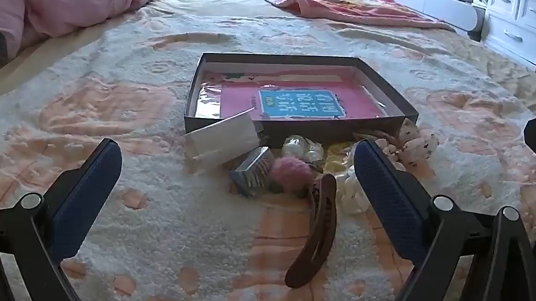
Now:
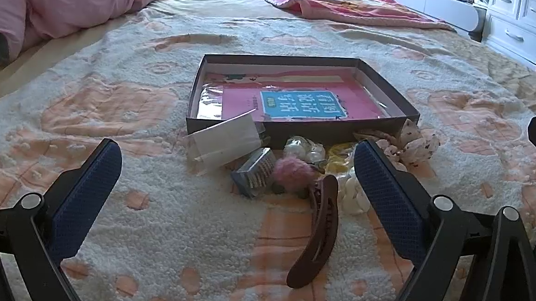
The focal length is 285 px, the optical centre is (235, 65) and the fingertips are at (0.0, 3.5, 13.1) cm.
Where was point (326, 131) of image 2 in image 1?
[325, 130]
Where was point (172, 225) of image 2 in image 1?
[170, 224]
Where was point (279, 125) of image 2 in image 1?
[277, 124]
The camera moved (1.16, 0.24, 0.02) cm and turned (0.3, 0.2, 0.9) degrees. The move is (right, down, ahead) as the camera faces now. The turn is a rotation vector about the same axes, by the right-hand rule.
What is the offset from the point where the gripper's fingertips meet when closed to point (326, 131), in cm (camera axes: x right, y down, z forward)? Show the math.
Same point in image 1: (325, 130)
Lens distortion: small
With the camera's turn undone = (325, 130) rotated by (-0.3, -0.2, -0.9) degrees = (325, 130)
Disparity in x = 325 - 326 = -1 px, too small to triangulate
Depth ~ 30.8 cm
Right of the camera ~ 10.4 cm
Down from the camera ~ 7.6 cm
From the fingertips = (right, down, depth) - fingertips = (10.4, 7.6, 30.8) - (0.0, 3.5, 13.1) = (10.4, 4.1, 17.7) cm
Between the fingers? no
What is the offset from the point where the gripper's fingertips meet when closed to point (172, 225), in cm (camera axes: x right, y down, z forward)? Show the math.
Same point in image 1: (170, 224)
Lens distortion: too large to triangulate
Depth ~ 20.4 cm
Right of the camera ~ -5.2 cm
Down from the camera ~ 13.2 cm
From the fingertips = (right, down, depth) - fingertips = (-5.2, 13.2, 20.4) - (0.0, 3.5, 13.1) = (-5.2, 9.7, 7.3) cm
Between the fingers? no
